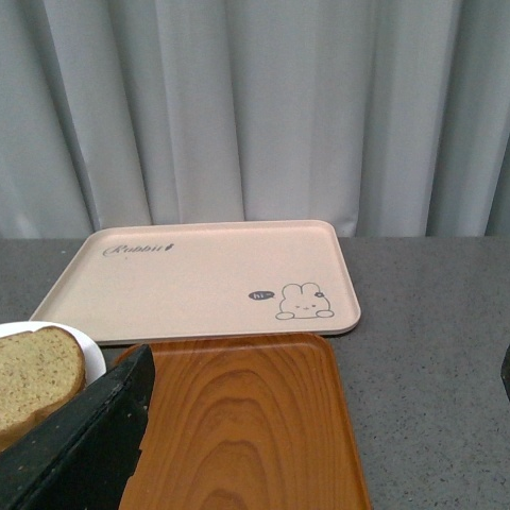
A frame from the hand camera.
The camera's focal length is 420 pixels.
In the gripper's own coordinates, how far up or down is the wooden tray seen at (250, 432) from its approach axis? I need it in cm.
Down: 23.9 cm.

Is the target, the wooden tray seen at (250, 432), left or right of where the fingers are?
Left.

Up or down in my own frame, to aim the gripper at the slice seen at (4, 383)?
Down.

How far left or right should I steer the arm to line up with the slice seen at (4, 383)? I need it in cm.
Left: 22.7 cm.

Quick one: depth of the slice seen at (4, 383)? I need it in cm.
32.7 cm.

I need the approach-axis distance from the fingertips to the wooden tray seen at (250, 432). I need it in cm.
16.2 cm.

